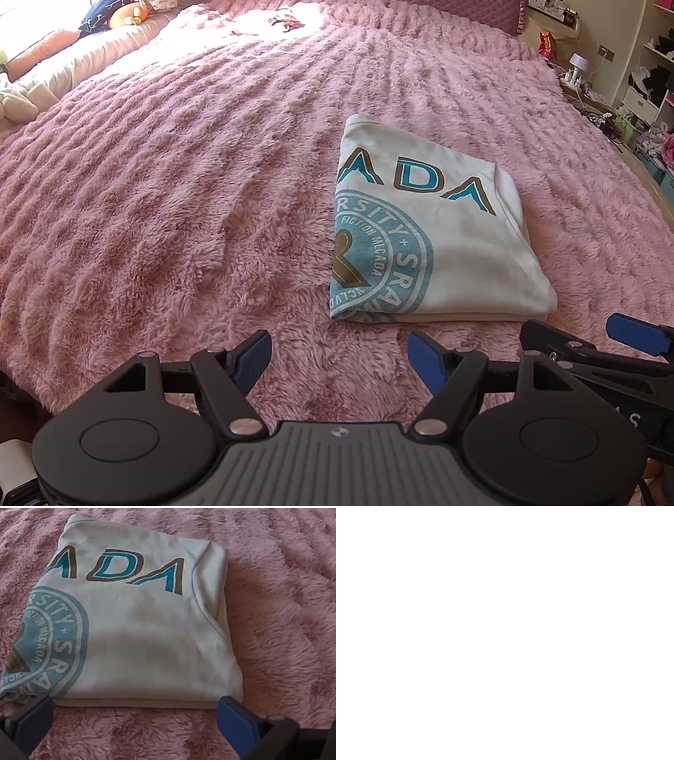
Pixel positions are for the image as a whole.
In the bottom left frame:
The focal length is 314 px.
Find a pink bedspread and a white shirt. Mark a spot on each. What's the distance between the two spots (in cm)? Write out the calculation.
Pink bedspread: pixel (326, 546), depth ≈ 48.3 cm
White shirt: pixel (151, 637), depth ≈ 30.9 cm
Gap in the image plane ≈ 37.1 cm
Depth gap = 48.3 − 30.9 = 17.4 cm
Total distance = √(gap in the image plane² + depth gap²) = √(37.1² + 17.4²) = 41.0 cm
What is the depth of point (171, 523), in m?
0.538
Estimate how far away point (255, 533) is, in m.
0.503
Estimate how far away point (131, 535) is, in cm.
48.3
